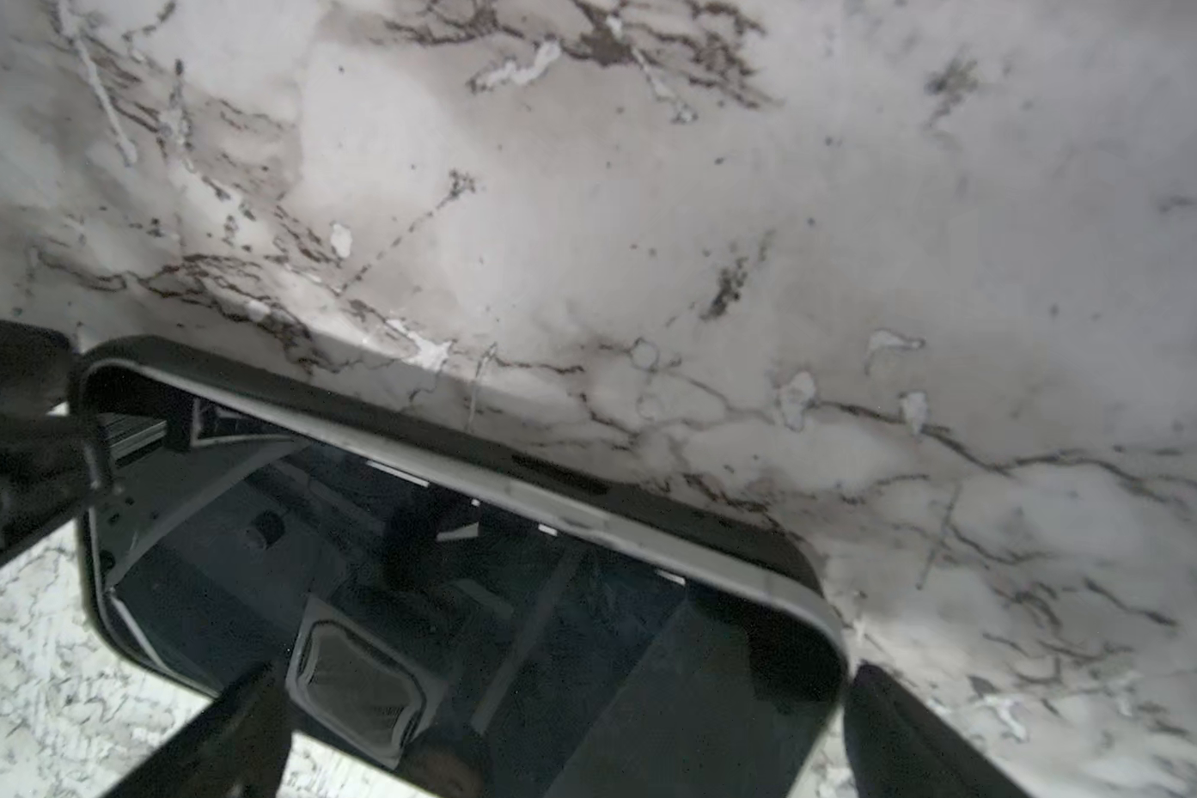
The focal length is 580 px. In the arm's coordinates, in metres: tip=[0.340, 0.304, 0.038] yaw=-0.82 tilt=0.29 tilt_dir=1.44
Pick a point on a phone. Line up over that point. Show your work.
Phone: pixel (527, 633)
Spot straight below the gripper: (570, 671)
Error right in the image ≈ -0.009 m
Error up in the image ≈ 0.005 m
Image right, in the arm's axes = (cos(yaw), sin(yaw)) = (cos(-0.82), sin(-0.82)) = (0.682, -0.731)
Image up, in the arm's axes = (-sin(yaw), cos(yaw)) = (0.731, 0.682)
Move = error right · image right + error up · image up = -0.009 · (0.682, -0.731) + 0.005 · (0.731, 0.682) = (-0.002, 0.010) m
Target = tip + move = (0.340, 0.304) + (-0.002, 0.010) = (0.338, 0.314) m
Length of the move = √((-0.002)² + 0.010²) = 0.010 m
Lined up before the move (within 0.02 m)? 0.010 < 0.02, so yes
